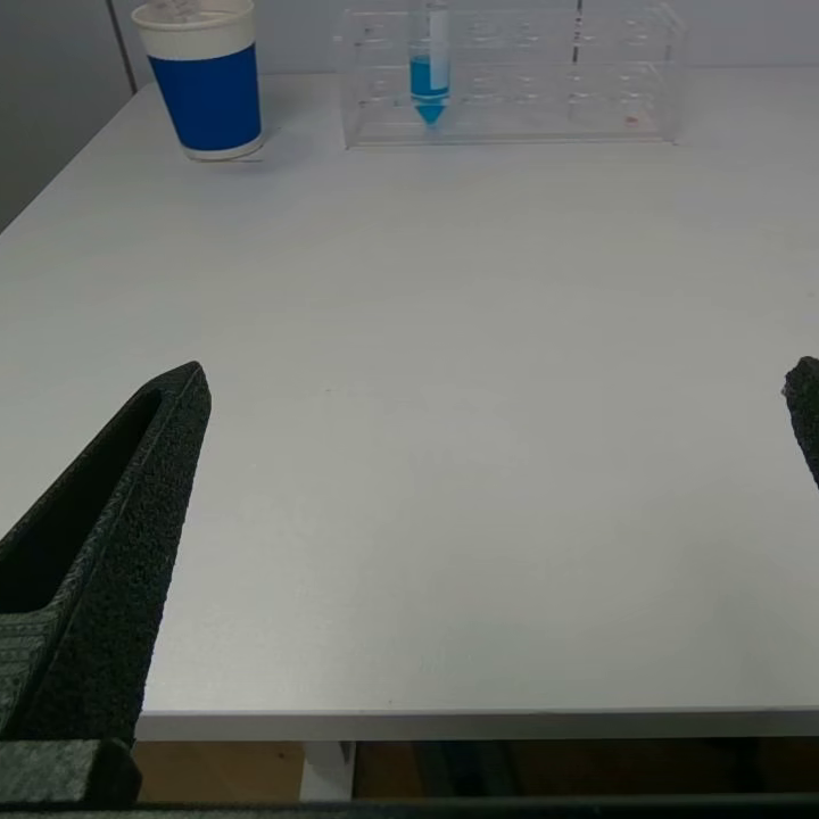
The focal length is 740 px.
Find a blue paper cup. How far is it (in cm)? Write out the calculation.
Position in the image: (200, 47)
Edges: (158, 83), (256, 76)
Size in the image = sqrt((256 - 158)^2 + (83 - 76)^2) = 98 px
Real size: about 6.4 cm
Distance from the camera = focal length * real size / size in the image = 740 * 6.4 / 98 = 48.3 cm
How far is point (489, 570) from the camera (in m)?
0.26
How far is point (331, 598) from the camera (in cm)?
25.0
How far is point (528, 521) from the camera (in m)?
0.27
